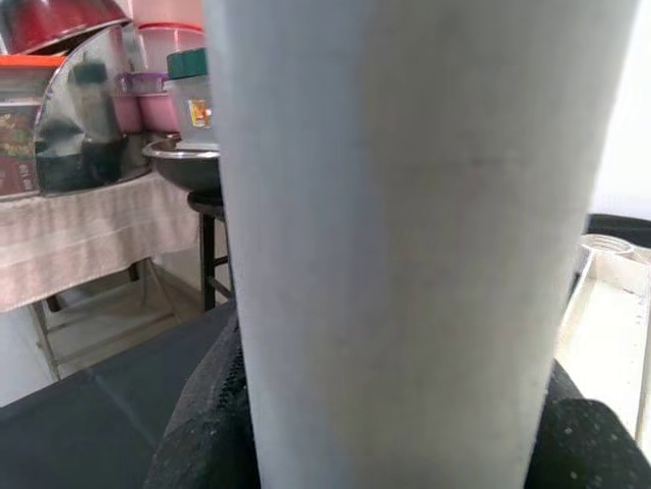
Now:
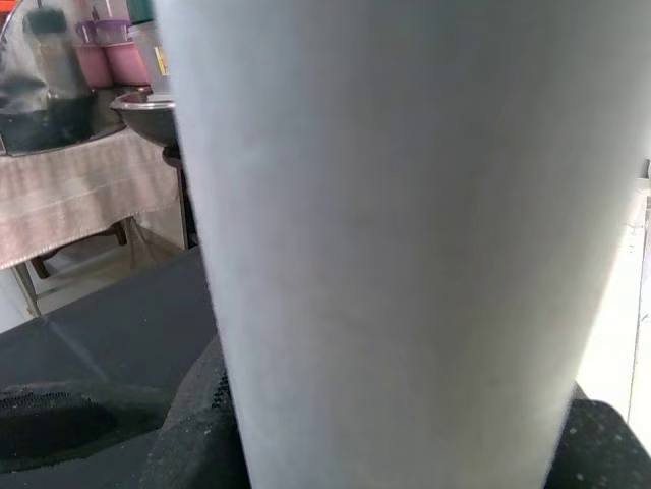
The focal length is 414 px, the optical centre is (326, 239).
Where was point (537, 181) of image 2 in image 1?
out of view
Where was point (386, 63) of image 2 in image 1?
out of view
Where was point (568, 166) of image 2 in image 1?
out of view
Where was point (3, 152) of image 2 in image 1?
[37, 192]
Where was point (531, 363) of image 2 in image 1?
out of view
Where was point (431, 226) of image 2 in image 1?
out of view
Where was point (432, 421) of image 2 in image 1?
out of view
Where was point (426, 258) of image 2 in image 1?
out of view
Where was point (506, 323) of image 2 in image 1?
out of view
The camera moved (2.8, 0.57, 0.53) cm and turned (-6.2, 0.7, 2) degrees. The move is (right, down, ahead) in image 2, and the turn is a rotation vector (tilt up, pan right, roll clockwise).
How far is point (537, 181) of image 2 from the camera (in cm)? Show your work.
Same point in image 1: out of view, so can't triangulate
Depth: about 4.4 cm
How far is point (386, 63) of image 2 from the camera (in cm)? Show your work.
Same point in image 1: out of view, so can't triangulate
Depth: about 4.0 cm
